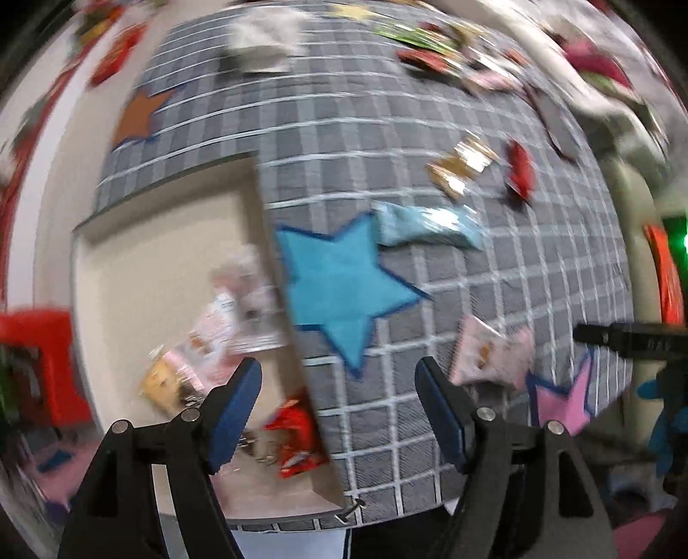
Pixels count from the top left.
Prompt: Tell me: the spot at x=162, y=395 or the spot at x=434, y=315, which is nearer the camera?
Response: The spot at x=162, y=395.

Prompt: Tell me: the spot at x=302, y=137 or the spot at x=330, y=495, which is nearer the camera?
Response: The spot at x=330, y=495.

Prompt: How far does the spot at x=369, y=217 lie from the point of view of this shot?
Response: About 21.1 centimeters.

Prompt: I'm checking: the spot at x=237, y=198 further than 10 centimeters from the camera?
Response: Yep.

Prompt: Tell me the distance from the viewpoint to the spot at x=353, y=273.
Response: About 20.6 centimeters.

